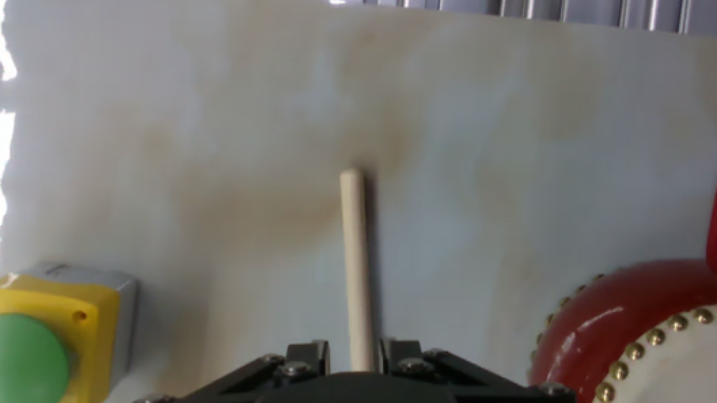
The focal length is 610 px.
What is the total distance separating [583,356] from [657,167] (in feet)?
0.469

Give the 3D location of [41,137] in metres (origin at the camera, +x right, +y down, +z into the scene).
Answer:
(-0.207, -0.042, 0.405)

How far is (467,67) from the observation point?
1.314 feet

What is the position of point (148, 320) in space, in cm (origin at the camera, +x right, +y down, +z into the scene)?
(-14.1, 8.0, 41.9)

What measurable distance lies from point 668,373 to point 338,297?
20.1cm

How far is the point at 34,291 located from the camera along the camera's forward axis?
35.4cm

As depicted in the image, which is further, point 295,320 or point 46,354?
point 295,320

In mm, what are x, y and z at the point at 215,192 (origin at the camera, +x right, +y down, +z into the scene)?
(-95, -6, 409)

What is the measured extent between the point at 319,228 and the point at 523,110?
156 millimetres

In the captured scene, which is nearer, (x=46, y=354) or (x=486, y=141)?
(x=46, y=354)

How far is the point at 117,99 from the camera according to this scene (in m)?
0.402

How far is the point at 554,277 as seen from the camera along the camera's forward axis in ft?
1.360

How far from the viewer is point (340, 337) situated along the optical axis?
42.0 centimetres

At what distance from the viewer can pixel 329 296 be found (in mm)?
417

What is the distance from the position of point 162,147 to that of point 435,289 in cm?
20.5

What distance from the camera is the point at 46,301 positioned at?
1.139ft

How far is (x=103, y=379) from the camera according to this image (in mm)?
377

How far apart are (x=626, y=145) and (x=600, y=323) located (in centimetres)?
12.5

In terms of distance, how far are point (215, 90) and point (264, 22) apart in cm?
5.5

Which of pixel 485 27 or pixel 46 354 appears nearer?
pixel 46 354

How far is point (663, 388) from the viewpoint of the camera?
30.7cm
